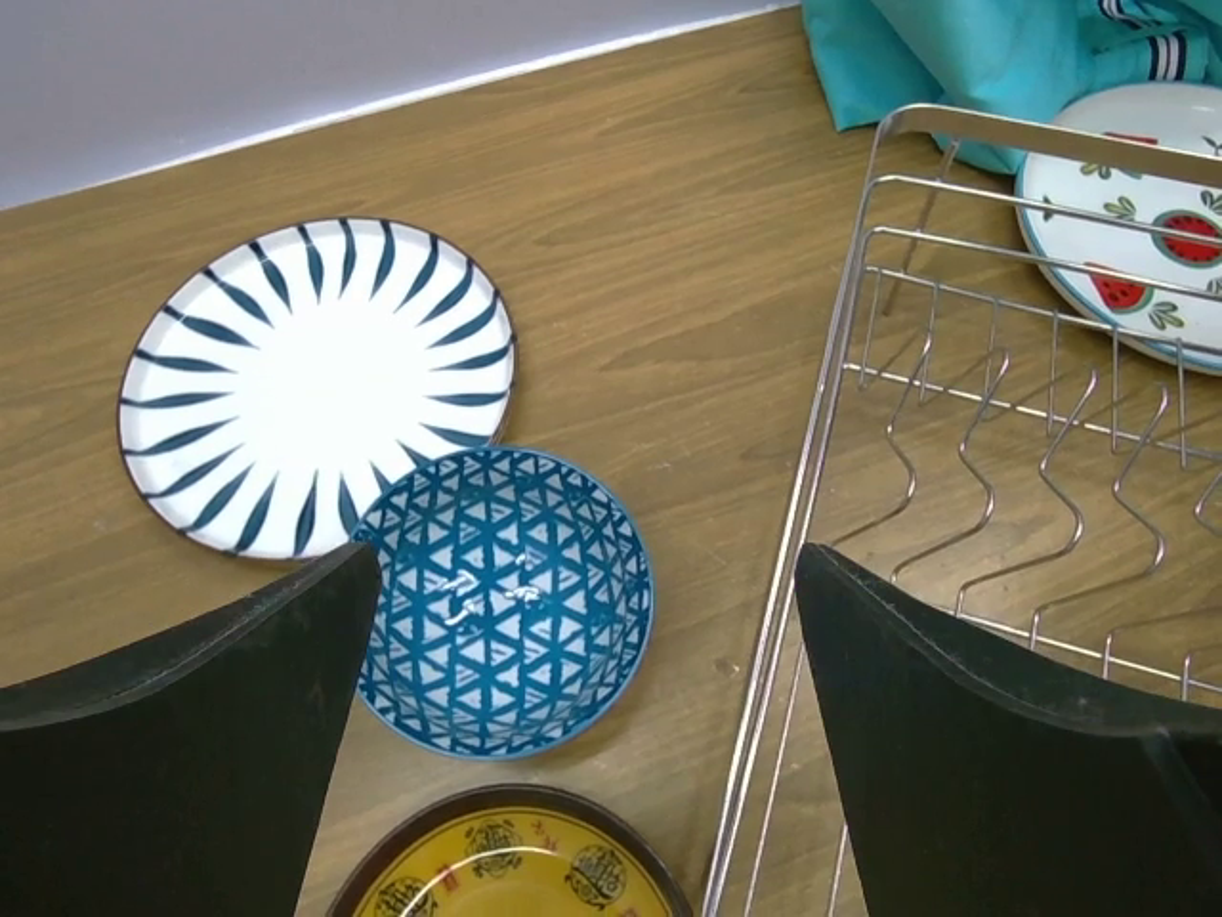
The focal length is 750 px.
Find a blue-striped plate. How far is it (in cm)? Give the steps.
Pixel: (333, 358)
Opposite edges: (141, 495), (477, 266)
Size in pixels = sqrt((477 - 141)**2 + (495 - 266)**2) = 407 px
Physical size ~ 20.3 cm
Depth = focal length * physical size / size in pixels = 750 * 20.3 / 407 = 37.4 cm
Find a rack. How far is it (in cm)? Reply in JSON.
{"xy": [999, 457], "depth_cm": 37.3}
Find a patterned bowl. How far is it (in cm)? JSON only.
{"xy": [516, 610], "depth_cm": 32.4}
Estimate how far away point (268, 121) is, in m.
0.471
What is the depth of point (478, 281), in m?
0.407
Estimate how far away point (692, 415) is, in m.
0.386
